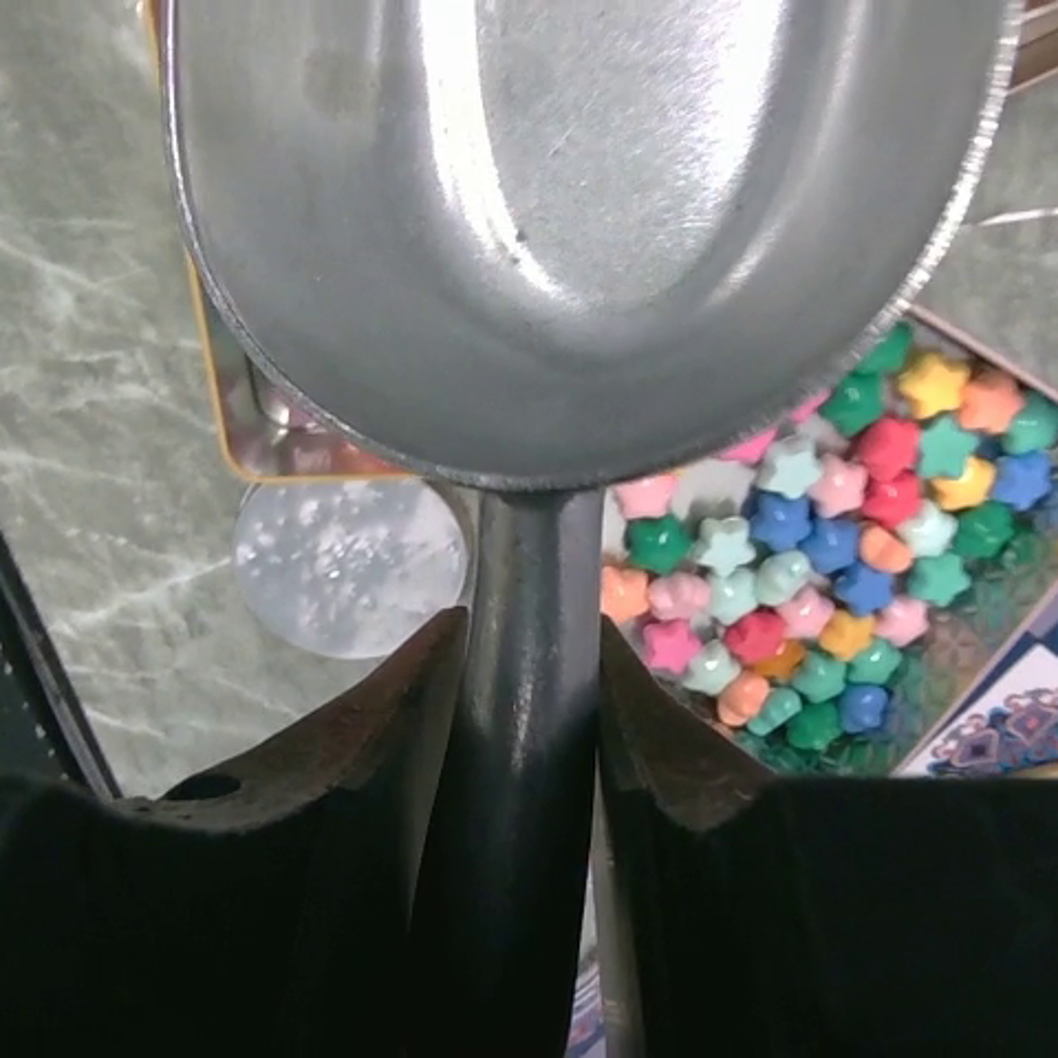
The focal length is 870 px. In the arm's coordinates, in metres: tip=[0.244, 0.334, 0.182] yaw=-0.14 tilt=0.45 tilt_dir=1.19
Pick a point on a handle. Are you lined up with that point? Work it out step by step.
Handle: at (499, 902)
Where the gripper would land: (521, 632)
Offset right in the picture ≈ -0.007 m
Offset up in the picture ≈ -0.005 m
Picture right, in the arm's axes = (cos(yaw), sin(yaw)) = (cos(-0.14), sin(-0.14)) = (0.990, -0.140)
Picture up, in the arm's axes = (-sin(yaw), cos(yaw)) = (0.140, 0.990)
Move = offset right · picture right + offset up · picture up = -0.007 · (0.990, -0.140) + (-0.005) · (0.140, 0.990) = (-0.008, -0.004) m
New position = tip + move = (0.244, 0.334) + (-0.008, -0.004) = (0.236, 0.330) m
Length of the move = √((-0.008)² + (-0.004)²) = 0.009 m
Lined up (within 0.02 m)? 0.009 < 0.02, so yes
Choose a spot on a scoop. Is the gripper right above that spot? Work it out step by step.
Scoop: at (547, 243)
Where the gripper would land: (521, 632)
Offset right in the picture ≈ 0.005 m
Offset up in the picture ≈ 0.062 m
Picture right, in the arm's axes = (cos(yaw), sin(yaw)) = (cos(-0.14), sin(-0.14)) = (0.990, -0.140)
Picture up, in the arm's axes = (-sin(yaw), cos(yaw)) = (0.140, 0.990)
Move = offset right · picture right + offset up · picture up = 0.005 · (0.990, -0.140) + 0.062 · (0.140, 0.990) = (0.014, 0.061) m
New position = tip + move = (0.244, 0.334) + (0.014, 0.061) = (0.258, 0.395) m
Length of the move = √(0.014² + 0.061²) = 0.063 m
Lined up (within 0.02 m)? 0.063 ≥ 0.02, so no
